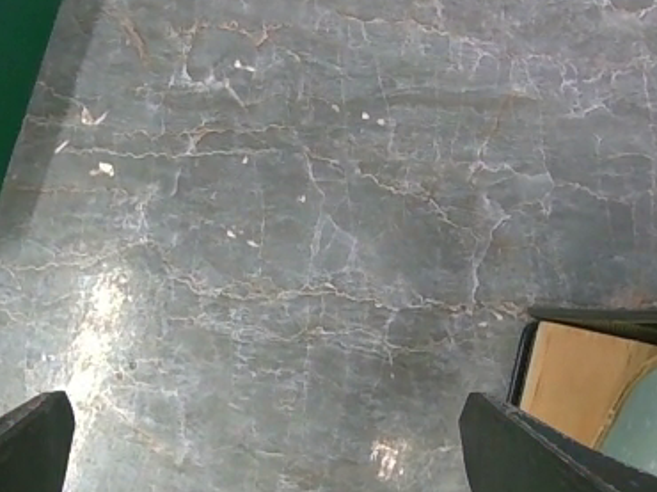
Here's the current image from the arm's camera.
Question: the camera and point (409, 356) less than 10 centimeters apart?
Answer: No.

Question: What is the distance between the camera and point (482, 357)?
Answer: 29.7 centimeters.

Question: Please tell me the depth of point (586, 182) as seen from the camera.
Answer: 30.4 centimeters.

Question: Does the camera see point (22, 457) from a shorter distance than point (512, 144)?
Answer: Yes.

Question: Let me know whether point (254, 107) is farther from the camera than 16 centimeters.
Answer: Yes.

Question: Estimate how far point (22, 457) lies from point (254, 107) in the physical scene.
Answer: 22.0 centimeters.

